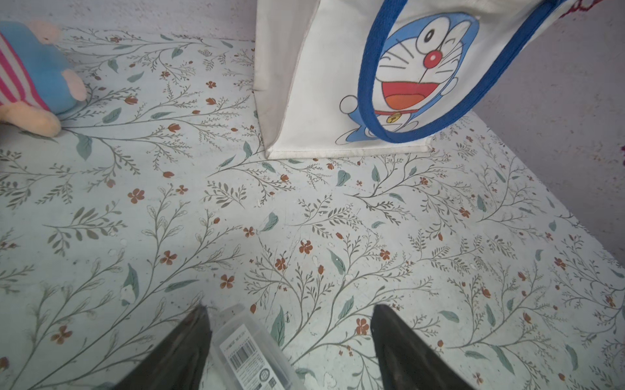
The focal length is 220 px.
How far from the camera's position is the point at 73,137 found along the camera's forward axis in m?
0.261

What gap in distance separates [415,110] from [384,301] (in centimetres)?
23.1

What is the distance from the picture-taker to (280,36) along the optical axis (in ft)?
0.852

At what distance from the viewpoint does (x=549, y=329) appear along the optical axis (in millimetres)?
278

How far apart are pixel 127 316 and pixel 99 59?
360 mm

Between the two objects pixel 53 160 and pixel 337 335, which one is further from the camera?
pixel 53 160

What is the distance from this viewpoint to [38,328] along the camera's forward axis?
0.173 m

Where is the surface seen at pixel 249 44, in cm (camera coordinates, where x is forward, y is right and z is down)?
(44.7, -9.8, -28.4)

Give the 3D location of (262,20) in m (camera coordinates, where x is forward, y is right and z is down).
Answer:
(0.289, -0.045, -0.213)

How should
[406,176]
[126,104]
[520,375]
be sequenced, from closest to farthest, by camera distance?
1. [520,375]
2. [126,104]
3. [406,176]

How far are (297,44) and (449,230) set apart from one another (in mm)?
311

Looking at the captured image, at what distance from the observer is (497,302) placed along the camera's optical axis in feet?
0.918

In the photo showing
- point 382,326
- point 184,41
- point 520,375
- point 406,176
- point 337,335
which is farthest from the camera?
point 184,41

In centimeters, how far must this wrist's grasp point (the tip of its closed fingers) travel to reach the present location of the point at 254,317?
12.5

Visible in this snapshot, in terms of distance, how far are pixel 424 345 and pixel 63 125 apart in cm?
39.9

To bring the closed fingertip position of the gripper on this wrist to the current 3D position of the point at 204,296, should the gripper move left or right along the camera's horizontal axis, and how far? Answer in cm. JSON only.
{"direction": "left", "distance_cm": 8.9}

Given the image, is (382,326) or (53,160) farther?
(53,160)

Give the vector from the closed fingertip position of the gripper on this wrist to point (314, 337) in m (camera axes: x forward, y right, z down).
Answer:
(0.118, 0.017, 0.082)

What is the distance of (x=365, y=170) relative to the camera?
0.341 meters

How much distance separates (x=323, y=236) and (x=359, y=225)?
0.182 ft

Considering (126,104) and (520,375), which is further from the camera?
(126,104)

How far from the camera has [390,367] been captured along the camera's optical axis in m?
0.082

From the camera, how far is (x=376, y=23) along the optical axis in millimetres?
182

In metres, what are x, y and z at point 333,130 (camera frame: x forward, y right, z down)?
(0.292, 0.048, -0.078)

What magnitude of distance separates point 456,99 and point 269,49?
26.7 centimetres

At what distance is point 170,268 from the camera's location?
21.5 centimetres

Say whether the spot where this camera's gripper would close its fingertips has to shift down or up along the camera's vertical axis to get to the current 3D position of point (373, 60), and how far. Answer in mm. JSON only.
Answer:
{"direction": "up", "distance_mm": 163}
